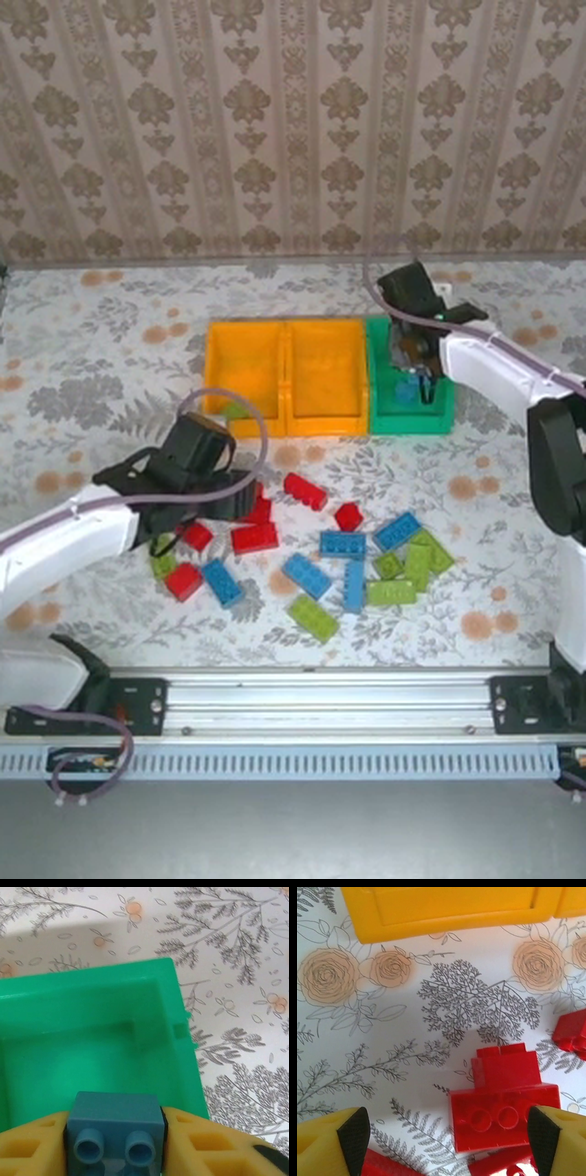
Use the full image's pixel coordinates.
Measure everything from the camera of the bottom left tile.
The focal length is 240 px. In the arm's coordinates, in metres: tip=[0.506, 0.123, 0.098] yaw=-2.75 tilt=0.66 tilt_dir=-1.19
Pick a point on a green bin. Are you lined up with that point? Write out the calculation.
Green bin: at (67, 1061)
Where the gripper would land if it went straight down: (114, 1120)
Offset right in the picture ≈ -0.032 m
Offset up in the picture ≈ 0.030 m
Picture right, in the arm's axes = (cos(yaw), sin(yaw)) = (cos(-2.75), sin(-2.75)) = (-0.924, -0.382)
Picture up, in the arm's axes = (-sin(yaw), cos(yaw)) = (0.382, -0.924)
Move = offset right * picture right + offset up * picture up = -0.032 * (-0.924, -0.382) + 0.030 * (0.382, -0.924) = (0.041, -0.015) m
Target = tip + move = (0.506, 0.123) + (0.041, -0.015) = (0.547, 0.108) m
Distance to move = sqrt(0.041^2 + (-0.015)^2) = 0.044 m
Lined up (within 0.02 m)? 0.044 >= 0.02, so no
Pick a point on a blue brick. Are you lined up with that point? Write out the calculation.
Blue brick: at (114, 1119)
Where the gripper would land if it went straight down: (114, 1120)
Offset right in the picture ≈ -0.001 m
Offset up in the picture ≈ 0.004 m
Picture right, in the arm's axes = (cos(yaw), sin(yaw)) = (cos(-2.75), sin(-2.75)) = (-0.924, -0.382)
Picture up, in the arm's axes = (-sin(yaw), cos(yaw)) = (0.382, -0.924)
Move = offset right * picture right + offset up * picture up = -0.001 * (-0.924, -0.382) + 0.004 * (0.382, -0.924) = (0.002, -0.003) m
Target = tip + move = (0.506, 0.123) + (0.002, -0.003) = (0.508, 0.120) m
Distance to move = sqrt(0.002^2 + (-0.003)^2) = 0.004 m
Lined up (within 0.02 m)? 0.004 < 0.02, so yes
